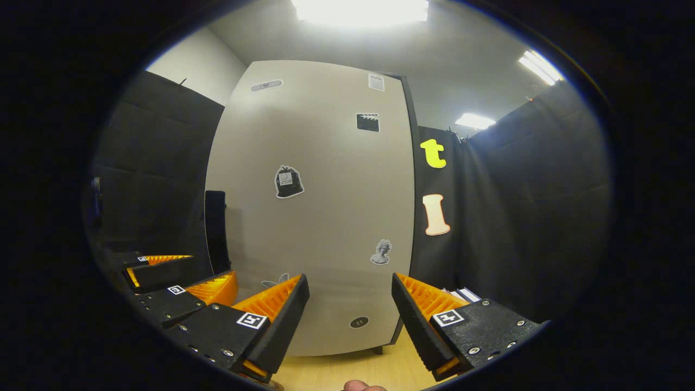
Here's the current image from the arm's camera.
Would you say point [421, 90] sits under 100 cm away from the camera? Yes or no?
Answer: No
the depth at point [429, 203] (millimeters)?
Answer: 991 mm
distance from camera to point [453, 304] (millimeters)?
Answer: 75 mm
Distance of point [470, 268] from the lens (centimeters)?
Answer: 77.3 cm
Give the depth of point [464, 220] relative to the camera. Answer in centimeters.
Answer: 93.4 cm
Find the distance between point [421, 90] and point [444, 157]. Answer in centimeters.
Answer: 172.3 cm
